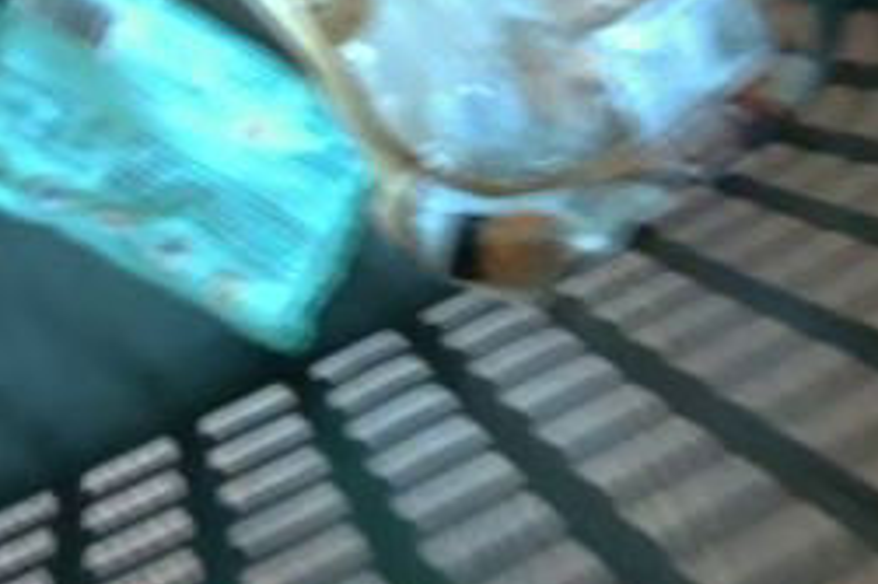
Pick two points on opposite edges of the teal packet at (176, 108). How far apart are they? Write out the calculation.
Real span ≈ 7.1 cm
Opposite edges: (97, 253), (222, 26)
Span in the image = √((222 - 97)² + (253 - 26)²) = 259 px
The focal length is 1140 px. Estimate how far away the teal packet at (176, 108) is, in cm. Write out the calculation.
Distance = focal length × real span / span in the image = 1140 × 7.1 / 259 = 31.3 cm
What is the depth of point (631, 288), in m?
0.31
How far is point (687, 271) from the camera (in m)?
0.30
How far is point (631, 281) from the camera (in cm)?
31.2
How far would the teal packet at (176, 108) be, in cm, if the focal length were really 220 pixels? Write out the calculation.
Distance = focal length × real span / span in the image = 220 × 7.1 / 259 = 6.0 cm
